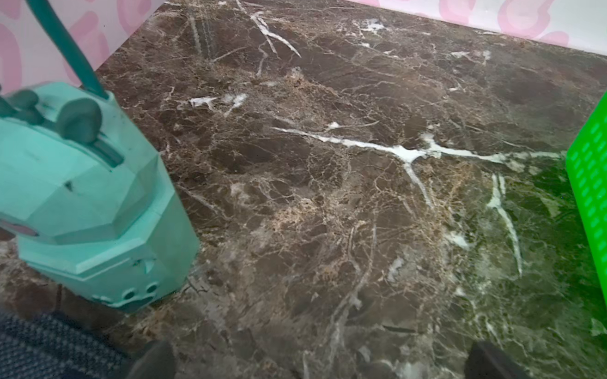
Q: At what distance from the camera does the spot at (x=309, y=103) appear?
A: The depth is 25cm.
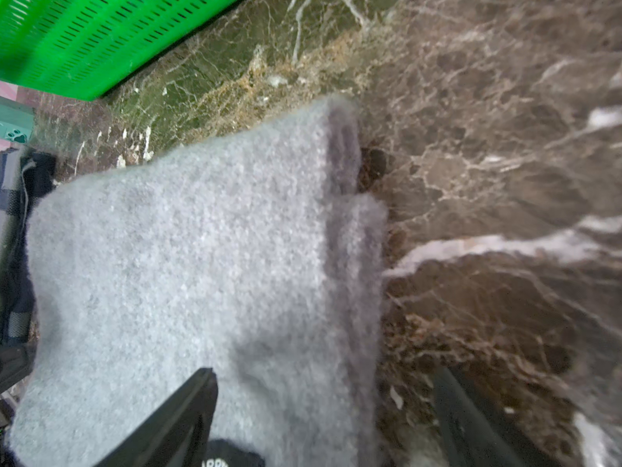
Q: At what distance from the camera does the spot at (x=237, y=227) appear?
A: The depth is 10cm.
